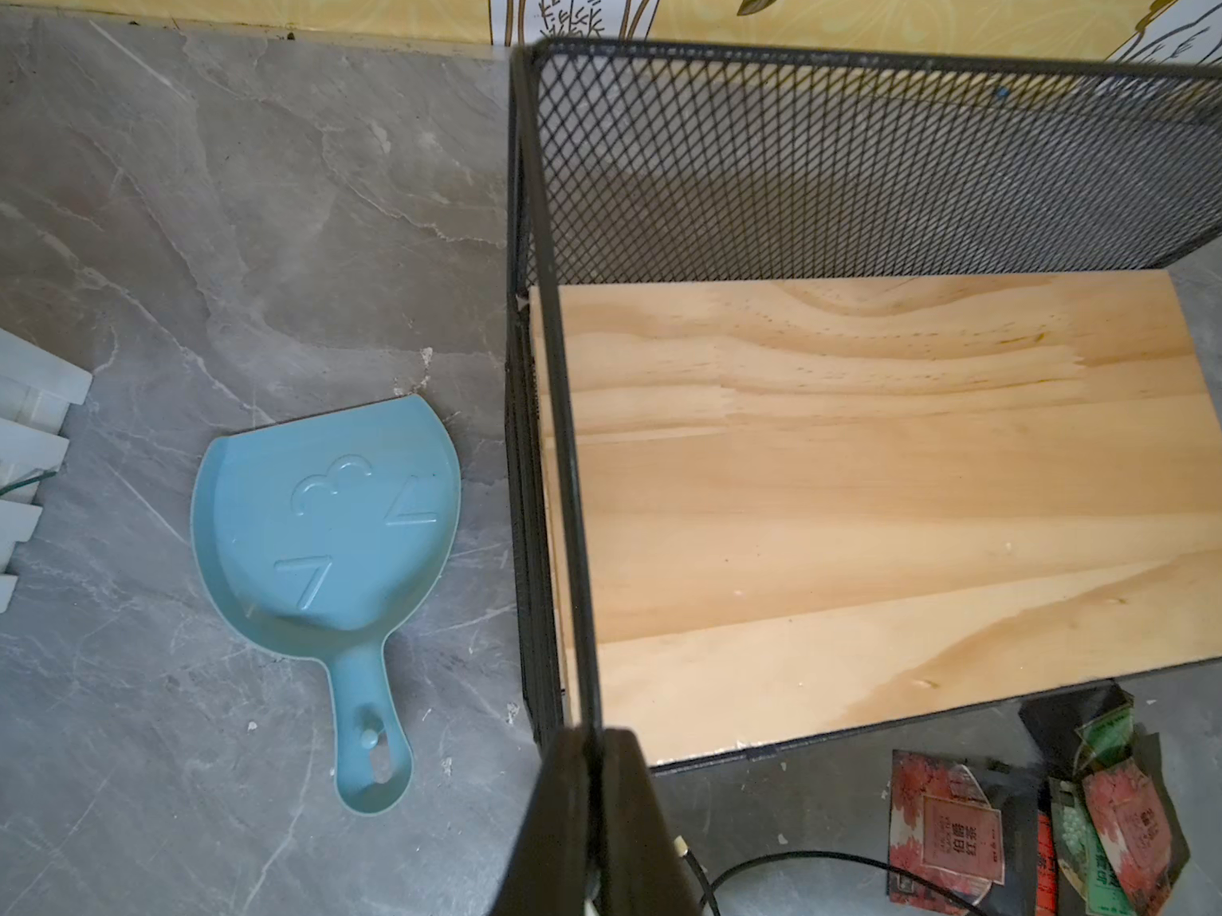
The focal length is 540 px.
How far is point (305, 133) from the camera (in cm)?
35.4
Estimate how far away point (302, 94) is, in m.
0.358
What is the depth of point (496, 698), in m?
0.310
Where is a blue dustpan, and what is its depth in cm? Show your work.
Location: (322, 499)
Endpoints: (198, 570), (415, 609)
Apparent size = sqrt((415 - 198)^2 + (609 - 570)^2) = 220 px
Physical size ≈ 11.6 cm
Distance = focal length * physical size / apparent size = 540 * 11.6 / 220 = 28.5 cm
